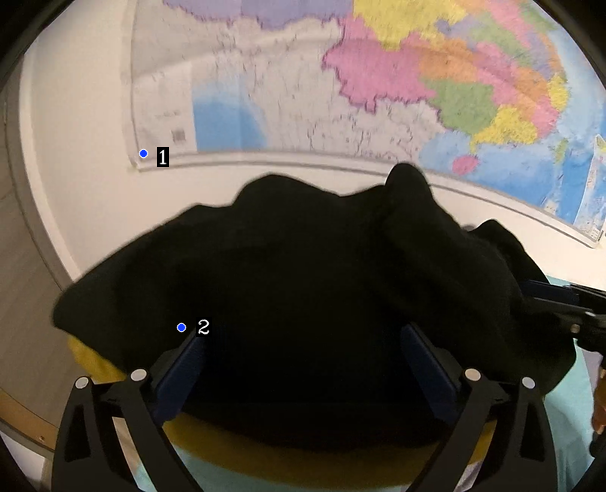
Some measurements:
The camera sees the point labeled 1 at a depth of 30 cm.
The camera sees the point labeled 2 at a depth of 13 cm.
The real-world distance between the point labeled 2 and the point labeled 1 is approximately 35 cm.
